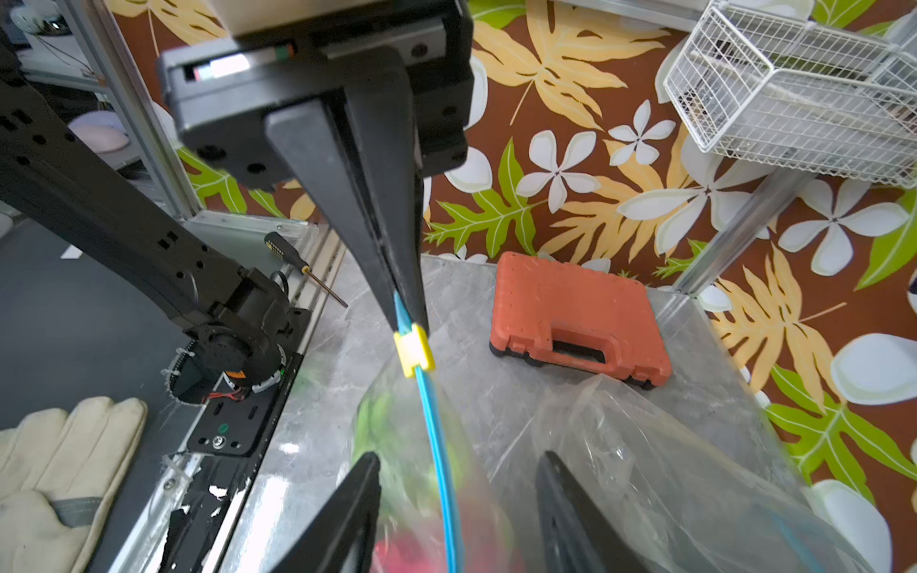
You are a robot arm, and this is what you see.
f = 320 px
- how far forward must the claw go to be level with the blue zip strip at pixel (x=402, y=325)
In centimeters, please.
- 2.6 centimeters
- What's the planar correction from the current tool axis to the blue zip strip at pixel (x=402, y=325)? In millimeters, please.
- 19 millimeters left and 30 millimeters up
